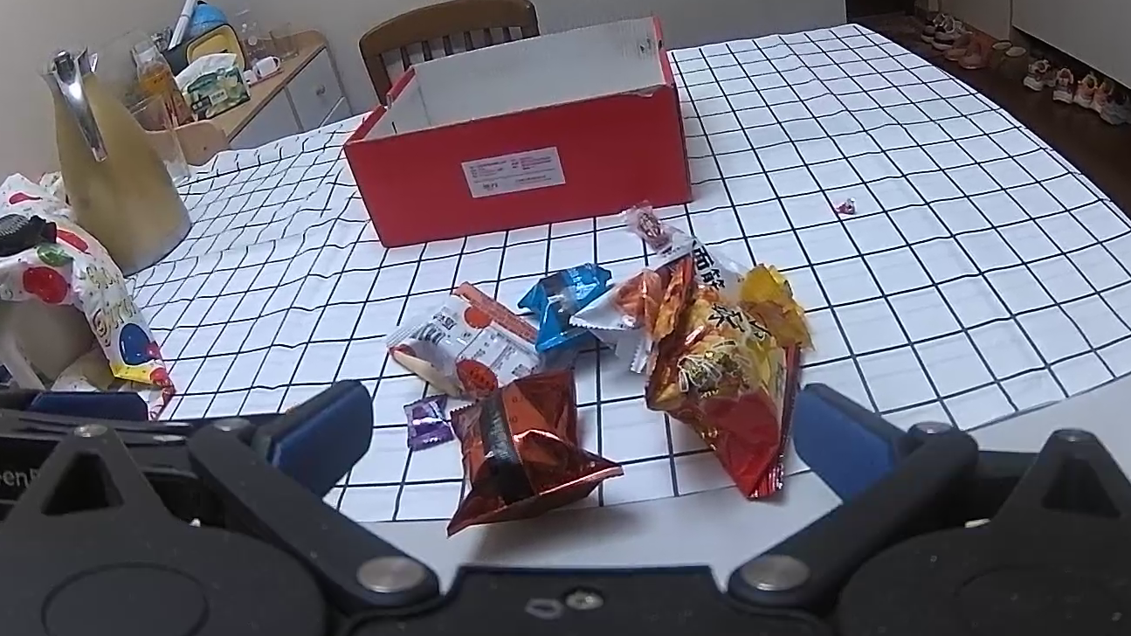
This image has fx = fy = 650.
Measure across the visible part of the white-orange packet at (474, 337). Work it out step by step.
Actual span: about 6.8 cm
Endpoints: (438, 390), (499, 303)
Span in pixels = sqrt((499 - 438)^2 + (390 - 303)^2) = 106 px
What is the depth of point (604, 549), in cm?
28.6
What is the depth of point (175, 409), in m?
0.43
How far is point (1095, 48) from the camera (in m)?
1.77
